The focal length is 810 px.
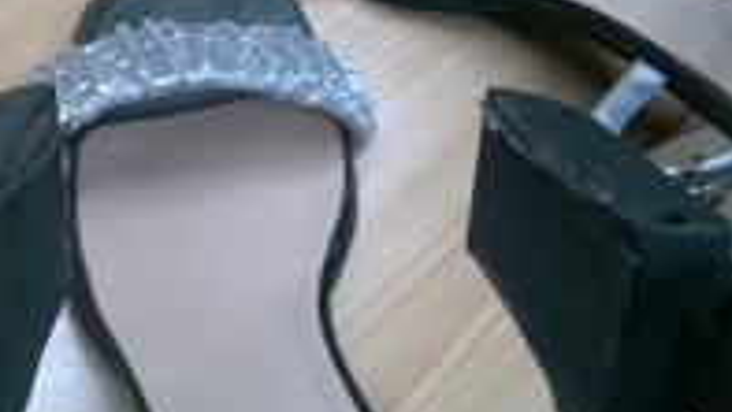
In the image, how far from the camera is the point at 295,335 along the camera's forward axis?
0.633ft

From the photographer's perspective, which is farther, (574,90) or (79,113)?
(574,90)

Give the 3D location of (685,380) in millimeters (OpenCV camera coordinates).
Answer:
(31, 17, 88)

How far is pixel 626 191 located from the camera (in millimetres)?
89

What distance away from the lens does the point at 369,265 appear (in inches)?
9.42

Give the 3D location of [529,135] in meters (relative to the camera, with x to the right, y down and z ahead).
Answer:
(0.019, -0.009, 0.103)

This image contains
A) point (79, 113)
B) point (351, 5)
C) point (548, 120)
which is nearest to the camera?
point (548, 120)

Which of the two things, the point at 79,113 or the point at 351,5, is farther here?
the point at 351,5

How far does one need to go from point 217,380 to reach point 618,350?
11.1cm

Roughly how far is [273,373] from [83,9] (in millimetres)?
140

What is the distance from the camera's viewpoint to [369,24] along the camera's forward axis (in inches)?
11.19

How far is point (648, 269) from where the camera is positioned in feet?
0.271

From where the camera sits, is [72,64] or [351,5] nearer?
[72,64]

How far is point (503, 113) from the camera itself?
11.0 centimetres

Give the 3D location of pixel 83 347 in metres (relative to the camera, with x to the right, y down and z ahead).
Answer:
(-0.072, 0.036, 0.200)

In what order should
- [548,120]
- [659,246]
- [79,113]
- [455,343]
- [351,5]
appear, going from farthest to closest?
[351,5] → [455,343] → [79,113] → [548,120] → [659,246]

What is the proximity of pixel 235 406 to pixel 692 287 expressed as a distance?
114mm

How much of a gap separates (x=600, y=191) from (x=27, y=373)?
66 millimetres

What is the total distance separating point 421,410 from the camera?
0.734 ft

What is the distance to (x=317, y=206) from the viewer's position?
0.224 m

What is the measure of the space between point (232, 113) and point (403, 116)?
2.55 inches

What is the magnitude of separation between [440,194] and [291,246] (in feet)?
0.209

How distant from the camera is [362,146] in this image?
0.793 feet
